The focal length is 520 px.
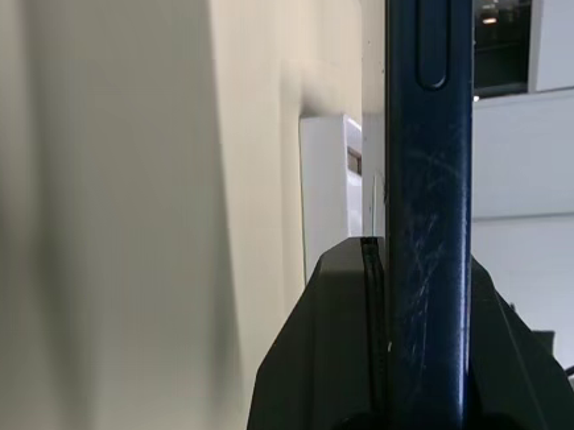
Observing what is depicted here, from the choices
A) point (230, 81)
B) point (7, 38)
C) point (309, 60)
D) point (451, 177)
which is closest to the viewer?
point (451, 177)

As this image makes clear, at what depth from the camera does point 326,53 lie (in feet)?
1.028

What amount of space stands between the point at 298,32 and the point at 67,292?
0.200 metres

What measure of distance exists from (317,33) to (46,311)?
0.772 ft

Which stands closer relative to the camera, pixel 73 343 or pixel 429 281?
pixel 429 281

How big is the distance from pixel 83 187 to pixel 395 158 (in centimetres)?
9.2

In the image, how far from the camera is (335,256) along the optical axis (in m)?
0.088

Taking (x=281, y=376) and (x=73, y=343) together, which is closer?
(x=281, y=376)

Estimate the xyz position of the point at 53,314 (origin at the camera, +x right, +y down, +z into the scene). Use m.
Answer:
(-0.050, 0.022, 0.117)

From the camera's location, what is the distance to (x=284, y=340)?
0.232 feet

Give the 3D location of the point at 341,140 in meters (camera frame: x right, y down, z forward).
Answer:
(0.027, -0.037, 0.257)

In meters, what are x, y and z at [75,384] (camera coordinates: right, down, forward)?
(-0.047, 0.038, 0.121)

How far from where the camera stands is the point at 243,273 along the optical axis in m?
0.195

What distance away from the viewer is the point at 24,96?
11.7 cm

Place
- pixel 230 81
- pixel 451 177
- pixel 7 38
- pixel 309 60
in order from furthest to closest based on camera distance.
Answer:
pixel 309 60 > pixel 230 81 > pixel 7 38 > pixel 451 177

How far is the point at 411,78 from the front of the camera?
6.0 cm

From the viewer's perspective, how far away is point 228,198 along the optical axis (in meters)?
0.191

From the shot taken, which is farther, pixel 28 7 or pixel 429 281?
pixel 28 7

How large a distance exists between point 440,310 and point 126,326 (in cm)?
9.8

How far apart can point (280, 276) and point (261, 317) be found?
2.6 centimetres

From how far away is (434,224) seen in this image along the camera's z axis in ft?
0.193

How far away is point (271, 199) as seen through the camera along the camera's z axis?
0.225m

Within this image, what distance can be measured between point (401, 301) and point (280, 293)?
0.166 m
